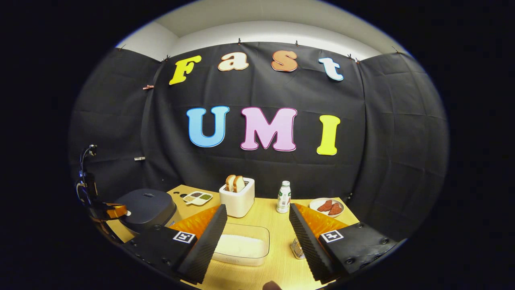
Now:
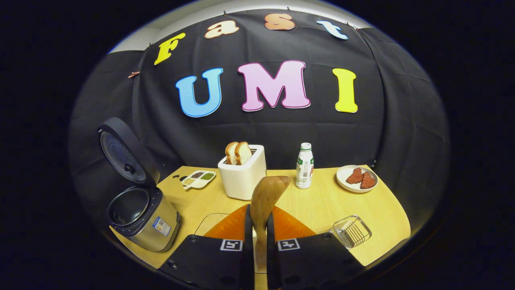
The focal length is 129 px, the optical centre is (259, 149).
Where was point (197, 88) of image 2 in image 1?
[205, 120]
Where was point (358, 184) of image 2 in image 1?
[327, 212]
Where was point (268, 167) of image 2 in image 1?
[256, 196]
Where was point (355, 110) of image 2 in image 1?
[334, 153]
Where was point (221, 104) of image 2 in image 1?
[224, 139]
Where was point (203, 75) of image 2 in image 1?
[212, 110]
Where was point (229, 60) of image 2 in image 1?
[236, 99]
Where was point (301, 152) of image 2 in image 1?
[282, 187]
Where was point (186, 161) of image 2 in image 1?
[186, 181]
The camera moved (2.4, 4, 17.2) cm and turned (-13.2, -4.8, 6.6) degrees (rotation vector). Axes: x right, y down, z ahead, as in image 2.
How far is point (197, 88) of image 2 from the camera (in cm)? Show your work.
Match in image 1: (205, 120)
Lens distortion: too large to triangulate
Depth ~ 61.3 cm
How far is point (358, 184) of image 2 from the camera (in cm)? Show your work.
Match in image 1: (327, 212)
Lens distortion: too large to triangulate
Depth ~ 41.5 cm
